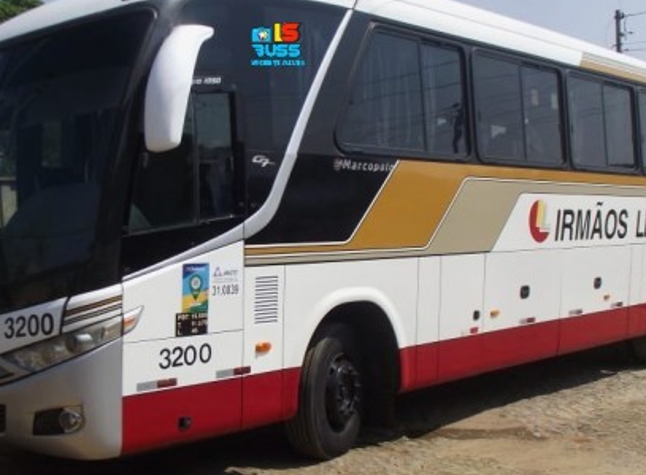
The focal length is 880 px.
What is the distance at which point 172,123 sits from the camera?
15.7 feet

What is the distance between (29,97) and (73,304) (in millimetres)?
1505

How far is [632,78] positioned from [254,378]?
674 centimetres

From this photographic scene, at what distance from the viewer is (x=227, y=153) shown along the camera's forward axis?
5.67 m

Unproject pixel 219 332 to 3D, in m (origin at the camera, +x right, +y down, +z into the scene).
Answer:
(-0.65, 0.60, 5.60)

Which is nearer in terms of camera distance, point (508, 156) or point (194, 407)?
point (194, 407)

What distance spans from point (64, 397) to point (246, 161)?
1.85 metres

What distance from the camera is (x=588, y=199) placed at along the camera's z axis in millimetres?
9335

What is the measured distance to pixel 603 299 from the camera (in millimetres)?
9813

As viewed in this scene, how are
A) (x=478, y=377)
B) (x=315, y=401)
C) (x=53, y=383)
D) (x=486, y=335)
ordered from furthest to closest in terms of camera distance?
(x=478, y=377)
(x=486, y=335)
(x=315, y=401)
(x=53, y=383)

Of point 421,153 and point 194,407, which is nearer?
point 194,407

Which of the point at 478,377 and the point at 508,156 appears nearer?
the point at 508,156

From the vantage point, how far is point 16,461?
6.64 meters

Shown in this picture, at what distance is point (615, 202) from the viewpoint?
9788 mm

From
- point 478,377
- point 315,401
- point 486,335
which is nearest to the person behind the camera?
point 315,401

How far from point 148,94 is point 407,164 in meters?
2.71

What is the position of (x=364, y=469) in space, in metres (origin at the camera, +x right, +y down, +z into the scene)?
(0.30, 1.67, 6.41)

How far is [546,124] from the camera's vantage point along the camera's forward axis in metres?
8.76

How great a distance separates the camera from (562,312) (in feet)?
29.7

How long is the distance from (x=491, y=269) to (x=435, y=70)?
1889mm

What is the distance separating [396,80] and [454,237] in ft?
4.82

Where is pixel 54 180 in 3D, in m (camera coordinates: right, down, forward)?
(-1.61, -0.34, 5.30)

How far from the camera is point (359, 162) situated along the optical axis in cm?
654
